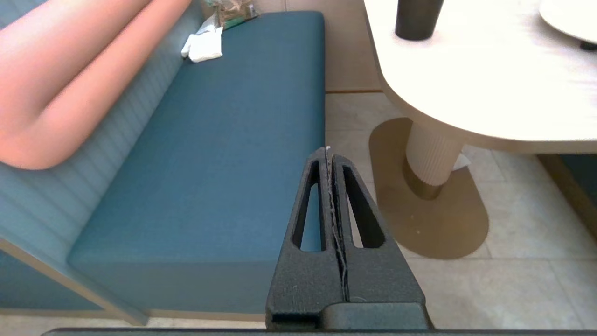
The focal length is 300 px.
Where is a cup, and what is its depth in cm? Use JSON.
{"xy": [417, 19], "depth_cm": 46.0}
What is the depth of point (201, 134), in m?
0.72
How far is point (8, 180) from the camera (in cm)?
44.1
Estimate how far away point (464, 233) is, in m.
1.02
